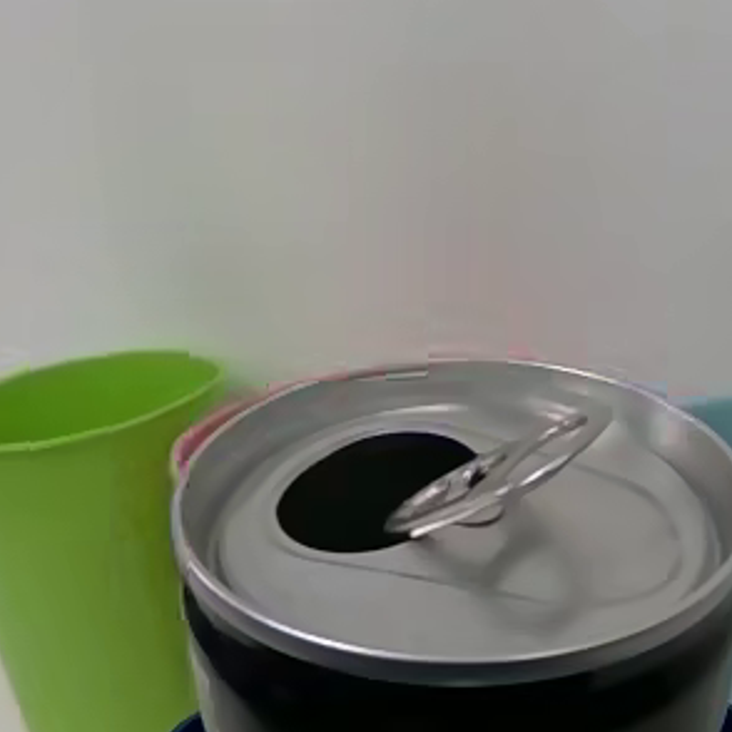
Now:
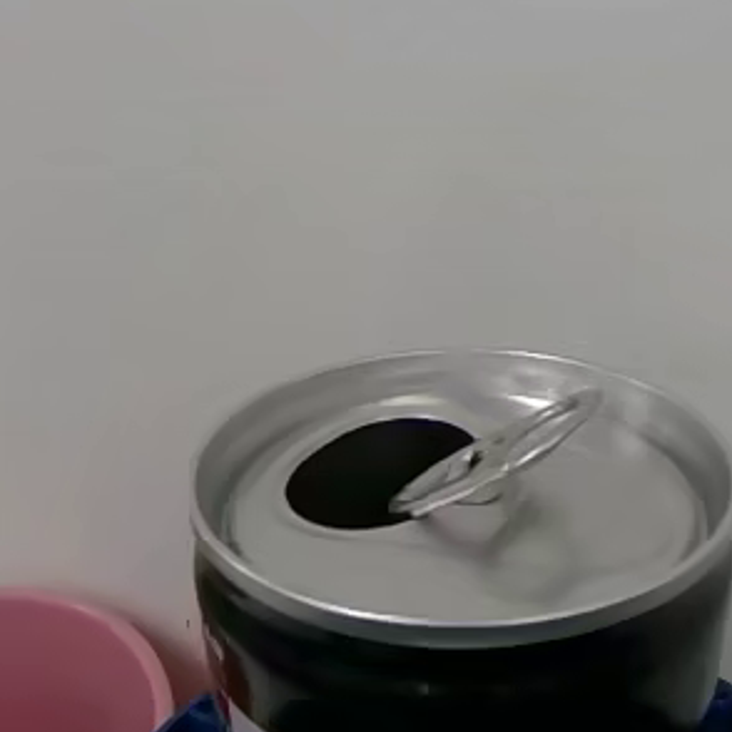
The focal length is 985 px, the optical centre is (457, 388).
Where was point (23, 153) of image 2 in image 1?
[473, 81]
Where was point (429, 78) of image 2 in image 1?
[708, 13]
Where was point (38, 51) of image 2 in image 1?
[494, 25]
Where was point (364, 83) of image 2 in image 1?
[674, 20]
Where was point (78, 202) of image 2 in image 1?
[502, 104]
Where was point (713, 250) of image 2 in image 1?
out of view
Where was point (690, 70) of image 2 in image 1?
out of view
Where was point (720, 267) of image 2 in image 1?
out of view
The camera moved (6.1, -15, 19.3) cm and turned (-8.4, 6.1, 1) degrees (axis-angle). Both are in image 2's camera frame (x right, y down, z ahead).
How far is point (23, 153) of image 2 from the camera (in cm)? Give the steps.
In image 1: (473, 81)
Lens distortion: small
Without the rotation = (473, 81) rotated by (8.4, -6.1, -1) degrees = (358, -87)
Disparity in x = 358 - 23 = 335 px
Pixels from centre = 358 - 457 = -99 px
Depth = (focal length × move right - pixels from centre × move ahead) / disparity = (985 × 6.1 - (-99) × 19.3) / 335 = (6008.5 - (-1910.7)) / 335 = 7919.2 / 335 = 23.6 cm
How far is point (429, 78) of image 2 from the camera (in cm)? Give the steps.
In image 1: (708, 13)
Lens distortion: small
Without the rotation = (708, 13) rotated by (8.4, -6.1, -1) degrees = (604, -157)
Disparity in y = -157 - 78 = -235 px
Pixels from centre = -157 - 388 = -545 px
Depth = (focal length × move down - pixels from centre × move ahead) / disparity = (985 × (-15) - (-545) × 19.3) / (-235) = (-14775 - (-10518.5)) / (-235) = -4256.5 / (-235) = 18.1 cm
